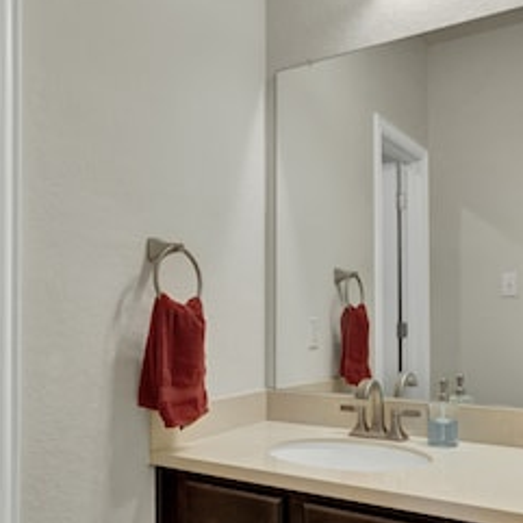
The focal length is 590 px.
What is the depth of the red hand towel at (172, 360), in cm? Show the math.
Edge pixels: (166, 293), (166, 427)
Actual size ≈ 34.1 cm
Apparent size = 427 - 293 = 134 px
Distance from the camera = focal length · actual size / apparent size = 590 · 34.1 / 134 = 150.1 cm
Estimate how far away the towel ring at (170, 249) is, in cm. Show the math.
Edge pixels: (158, 238), (159, 295)
Actual size ≈ 15.1 cm
Apparent size = √((159 - 158)² + (295 - 238)²) = 57 px
Distance from the camera = focal length · actual size / apparent size = 590 · 15.1 / 57 = 156.3 cm
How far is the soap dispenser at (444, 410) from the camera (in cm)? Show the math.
Edge pixels: (442, 380), (442, 447)
Actual size ≈ 18.3 cm
Apparent size = 447 - 380 = 67 px
Distance from the camera = focal length · actual size / apparent size = 590 · 18.3 / 67 = 161.1 cm
